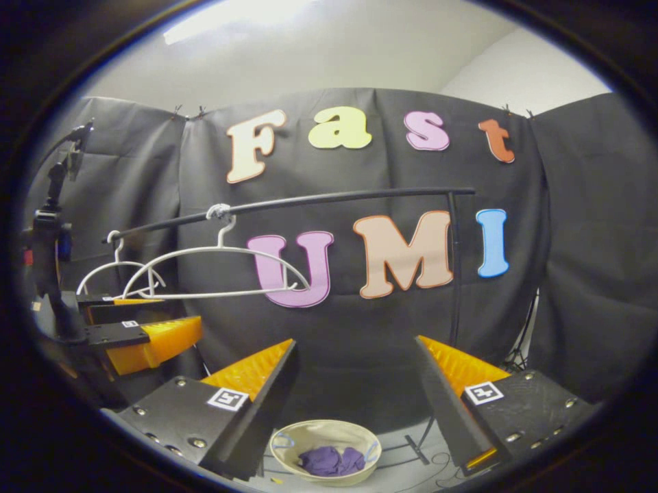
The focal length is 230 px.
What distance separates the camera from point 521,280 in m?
0.669

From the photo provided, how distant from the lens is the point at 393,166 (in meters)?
0.710

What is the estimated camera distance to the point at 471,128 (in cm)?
69.4

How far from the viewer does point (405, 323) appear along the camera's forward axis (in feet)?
2.295

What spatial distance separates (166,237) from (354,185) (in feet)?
2.291

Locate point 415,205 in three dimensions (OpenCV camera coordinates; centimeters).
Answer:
(29.1, -15.9, 68.9)

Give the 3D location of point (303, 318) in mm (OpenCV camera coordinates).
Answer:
(-91, 282, 719)

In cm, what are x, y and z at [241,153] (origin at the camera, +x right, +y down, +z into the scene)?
(-35.0, -41.2, 73.7)

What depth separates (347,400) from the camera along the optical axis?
0.701m

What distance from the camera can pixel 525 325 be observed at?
766 mm

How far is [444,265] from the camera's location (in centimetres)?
68.6

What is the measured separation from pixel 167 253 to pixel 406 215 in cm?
85.9

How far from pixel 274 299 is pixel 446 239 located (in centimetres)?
64.3

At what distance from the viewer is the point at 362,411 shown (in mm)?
695

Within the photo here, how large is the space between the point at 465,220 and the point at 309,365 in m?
0.850

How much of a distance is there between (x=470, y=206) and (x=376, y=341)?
66.7 cm

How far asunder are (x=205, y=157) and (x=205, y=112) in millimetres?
382

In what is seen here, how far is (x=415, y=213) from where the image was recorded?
689mm
